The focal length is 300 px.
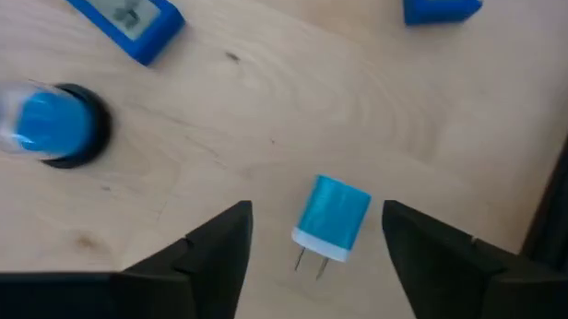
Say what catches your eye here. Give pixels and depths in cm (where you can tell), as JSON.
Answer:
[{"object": "blue sand timer", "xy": [54, 124], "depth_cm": 14.6}, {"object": "light blue plug charger", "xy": [332, 218]}]

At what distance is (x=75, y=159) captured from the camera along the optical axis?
0.534 feet

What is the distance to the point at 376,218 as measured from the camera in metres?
0.170

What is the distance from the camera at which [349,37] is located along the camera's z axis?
173 millimetres

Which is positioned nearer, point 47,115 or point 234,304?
point 234,304

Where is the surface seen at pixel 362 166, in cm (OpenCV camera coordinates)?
(4.5, 0.4, 17.1)

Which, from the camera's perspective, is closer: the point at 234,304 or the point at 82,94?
the point at 234,304

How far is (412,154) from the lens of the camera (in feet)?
0.563

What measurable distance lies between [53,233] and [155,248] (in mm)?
57

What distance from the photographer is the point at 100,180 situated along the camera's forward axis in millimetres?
168

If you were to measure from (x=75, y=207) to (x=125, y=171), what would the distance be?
0.114ft

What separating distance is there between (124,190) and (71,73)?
0.238 ft

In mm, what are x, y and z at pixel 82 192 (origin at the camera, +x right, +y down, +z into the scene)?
(-112, 18, 167)

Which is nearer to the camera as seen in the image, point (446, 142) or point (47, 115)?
point (47, 115)

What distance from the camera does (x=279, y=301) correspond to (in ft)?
0.552

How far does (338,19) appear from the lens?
0.173m

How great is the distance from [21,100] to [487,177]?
253 mm

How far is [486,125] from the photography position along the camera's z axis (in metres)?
0.173
